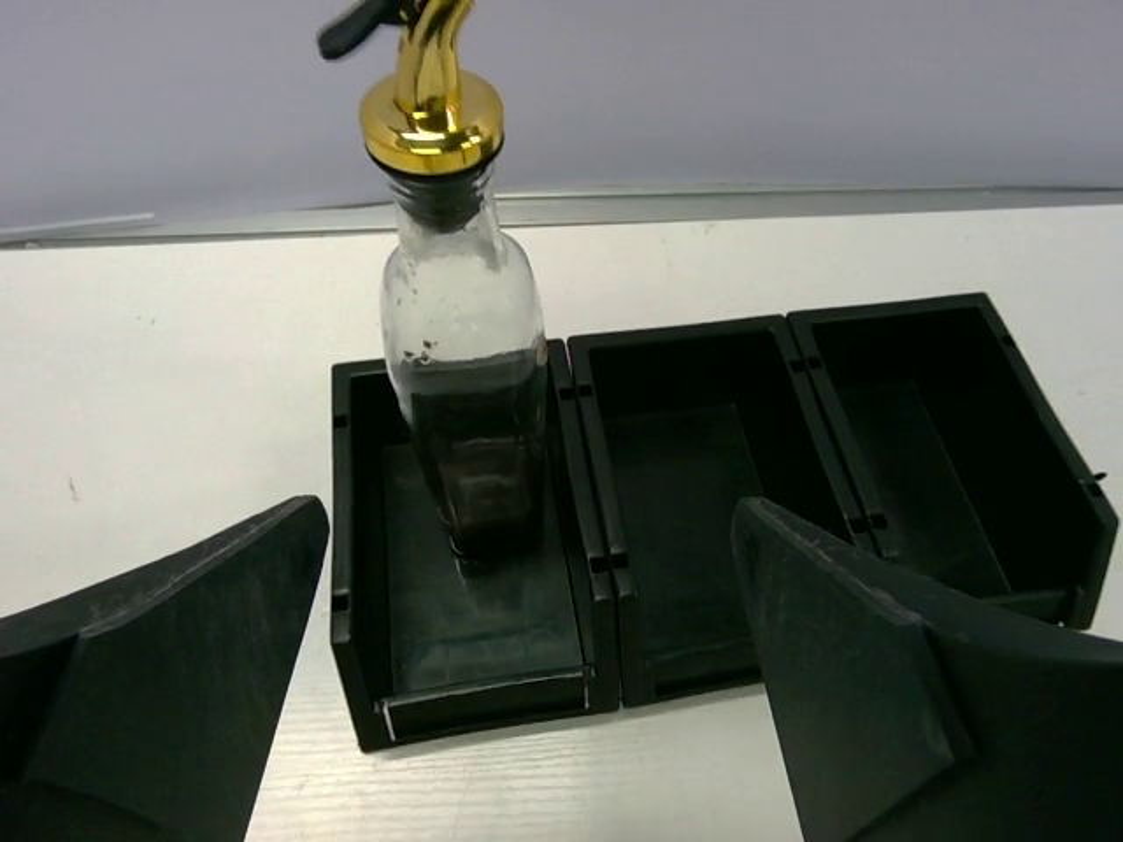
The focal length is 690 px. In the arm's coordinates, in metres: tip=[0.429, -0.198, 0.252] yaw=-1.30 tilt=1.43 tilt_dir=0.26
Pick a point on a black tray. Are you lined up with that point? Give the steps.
Black tray: pixel (595, 511)
Going straight down, the gripper lands at: (521, 685)
Offset right in the image ≈ 0.032 m
Offset up in the image ≈ 0.071 m
Image right, in the arm's axes = (cos(yaw), sin(yaw)) = (cos(-1.30), sin(-1.30)) = (0.267, -0.964)
Image up, in the arm's axes = (-sin(yaw), cos(yaw)) = (0.964, 0.267)
Move = offset right × image right + offset up × image up = 0.032 × (0.267, -0.964) + 0.071 × (0.964, 0.267) = (0.077, -0.012) m
Target = tip + move = (0.429, -0.198) + (0.077, -0.012) = (0.506, -0.210) m
Distance to move = √(0.077² + (-0.012)²) = 0.078 m
Lined up (within 0.02 m)? 0.078 ≥ 0.02, so no
